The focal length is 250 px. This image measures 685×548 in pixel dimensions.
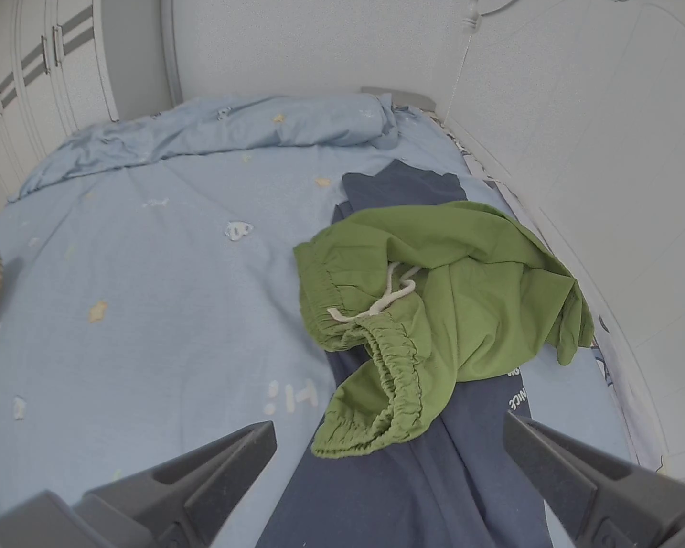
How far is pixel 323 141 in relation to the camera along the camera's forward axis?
58.7cm

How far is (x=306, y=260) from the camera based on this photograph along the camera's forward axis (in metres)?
0.284

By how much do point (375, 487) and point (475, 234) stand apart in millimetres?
284

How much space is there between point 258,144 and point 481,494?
744mm

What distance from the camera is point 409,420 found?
0.131 metres

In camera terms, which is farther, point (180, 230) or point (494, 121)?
point (494, 121)

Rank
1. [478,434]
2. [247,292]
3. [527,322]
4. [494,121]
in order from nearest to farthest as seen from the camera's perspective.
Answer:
[478,434], [527,322], [247,292], [494,121]

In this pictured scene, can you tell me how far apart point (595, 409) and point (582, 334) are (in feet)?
0.348

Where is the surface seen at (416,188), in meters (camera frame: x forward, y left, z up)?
(0.446, -0.136, 0.165)

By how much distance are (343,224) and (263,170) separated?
13.05 inches

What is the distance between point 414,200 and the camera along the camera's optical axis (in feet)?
1.366

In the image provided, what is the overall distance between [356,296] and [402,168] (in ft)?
1.323

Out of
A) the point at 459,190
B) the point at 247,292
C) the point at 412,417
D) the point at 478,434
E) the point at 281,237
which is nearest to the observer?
the point at 412,417

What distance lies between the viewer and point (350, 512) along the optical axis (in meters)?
0.144

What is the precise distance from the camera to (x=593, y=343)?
0.805 ft

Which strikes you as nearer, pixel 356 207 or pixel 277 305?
pixel 277 305

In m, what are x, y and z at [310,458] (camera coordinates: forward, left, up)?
(0.176, 0.032, -0.153)

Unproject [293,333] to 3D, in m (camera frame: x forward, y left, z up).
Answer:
(0.263, 0.054, -0.063)

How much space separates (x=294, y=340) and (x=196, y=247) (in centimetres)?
21.5

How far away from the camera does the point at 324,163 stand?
52.8 centimetres

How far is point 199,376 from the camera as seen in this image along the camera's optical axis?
0.735 feet

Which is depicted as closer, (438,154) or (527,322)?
(527,322)

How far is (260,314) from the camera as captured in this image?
10.87 inches
